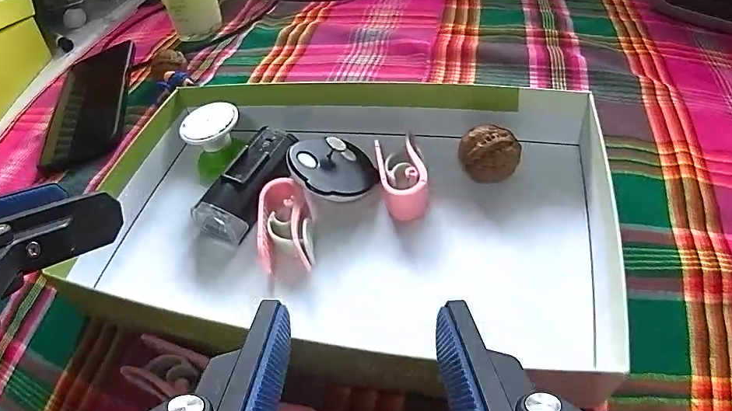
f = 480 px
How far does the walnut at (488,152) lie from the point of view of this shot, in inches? 8.5 inches
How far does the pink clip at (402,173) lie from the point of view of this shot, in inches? 9.0 inches
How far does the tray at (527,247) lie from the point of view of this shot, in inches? 7.9 inches
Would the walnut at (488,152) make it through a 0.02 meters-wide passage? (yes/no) No
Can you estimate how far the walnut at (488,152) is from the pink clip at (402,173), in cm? 4.2 centimeters
